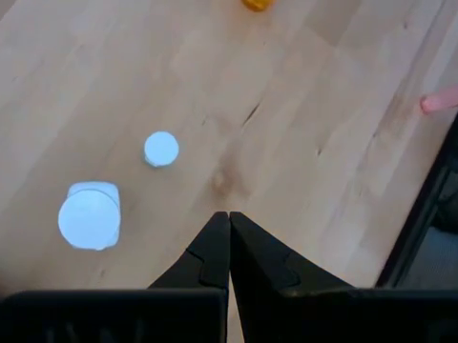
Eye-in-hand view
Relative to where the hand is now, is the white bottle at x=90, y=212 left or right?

Left.

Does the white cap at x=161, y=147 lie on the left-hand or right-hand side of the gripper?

Left.

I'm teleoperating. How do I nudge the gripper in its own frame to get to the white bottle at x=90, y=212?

8.2 cm to the left; 3.9 cm down; 8.8 cm forward.

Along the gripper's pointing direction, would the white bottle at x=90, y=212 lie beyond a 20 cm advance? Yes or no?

No.

